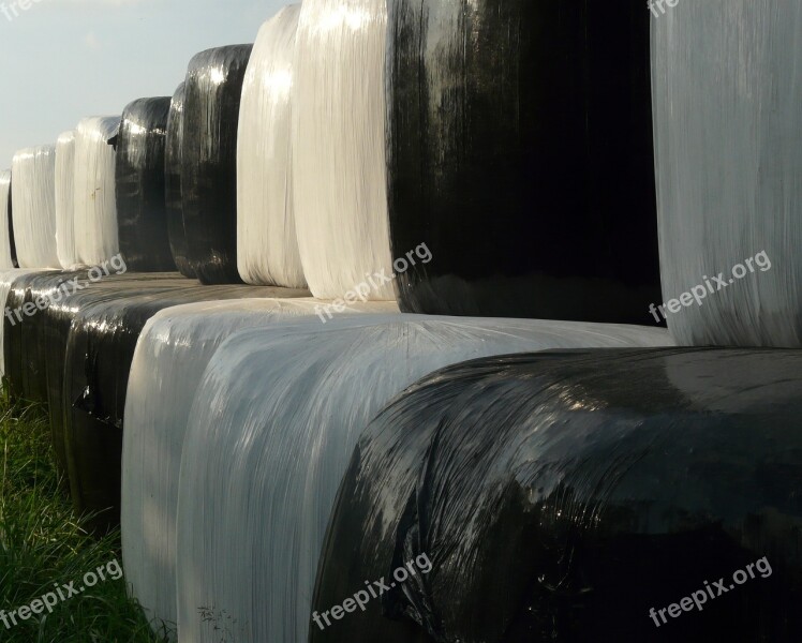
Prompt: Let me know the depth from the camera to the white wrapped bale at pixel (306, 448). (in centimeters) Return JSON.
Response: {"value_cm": 470.5}

